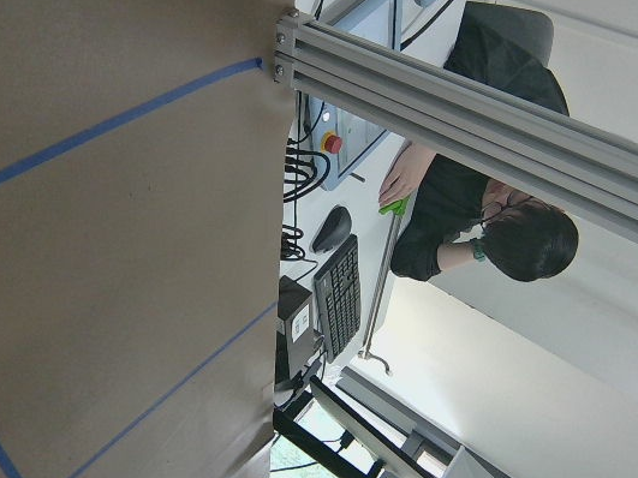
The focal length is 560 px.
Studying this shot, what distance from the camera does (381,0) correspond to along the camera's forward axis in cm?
81.2

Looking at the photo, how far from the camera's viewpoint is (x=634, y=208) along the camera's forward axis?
41.6 centimetres

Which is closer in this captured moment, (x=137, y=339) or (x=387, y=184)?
(x=137, y=339)

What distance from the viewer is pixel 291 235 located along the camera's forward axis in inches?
34.56

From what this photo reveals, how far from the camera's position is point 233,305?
72.3cm

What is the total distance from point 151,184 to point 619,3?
7.082 feet

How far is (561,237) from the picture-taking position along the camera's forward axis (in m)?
1.300

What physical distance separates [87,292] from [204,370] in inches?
11.18

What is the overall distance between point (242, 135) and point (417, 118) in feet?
0.600

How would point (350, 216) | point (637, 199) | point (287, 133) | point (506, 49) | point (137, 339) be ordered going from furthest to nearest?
point (506, 49) → point (350, 216) → point (287, 133) → point (137, 339) → point (637, 199)

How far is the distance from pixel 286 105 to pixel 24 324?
337mm

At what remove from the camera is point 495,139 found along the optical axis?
453 mm

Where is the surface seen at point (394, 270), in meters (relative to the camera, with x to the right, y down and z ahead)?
(0.210, 0.089, 1.559)

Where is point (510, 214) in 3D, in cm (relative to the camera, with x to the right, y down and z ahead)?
(45.4, -5.9, 134.3)

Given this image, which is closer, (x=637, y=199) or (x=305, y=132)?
(x=637, y=199)

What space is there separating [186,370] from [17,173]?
38.8 centimetres

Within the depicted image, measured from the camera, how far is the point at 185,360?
690 millimetres

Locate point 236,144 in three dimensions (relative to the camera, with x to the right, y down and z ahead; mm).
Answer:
(-85, -96, 567)

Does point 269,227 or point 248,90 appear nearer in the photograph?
point 248,90

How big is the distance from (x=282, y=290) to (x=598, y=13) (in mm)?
1822

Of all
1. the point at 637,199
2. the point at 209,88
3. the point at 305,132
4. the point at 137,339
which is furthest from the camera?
the point at 305,132

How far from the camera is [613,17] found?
6.886 feet

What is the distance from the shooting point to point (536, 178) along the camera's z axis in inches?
17.89
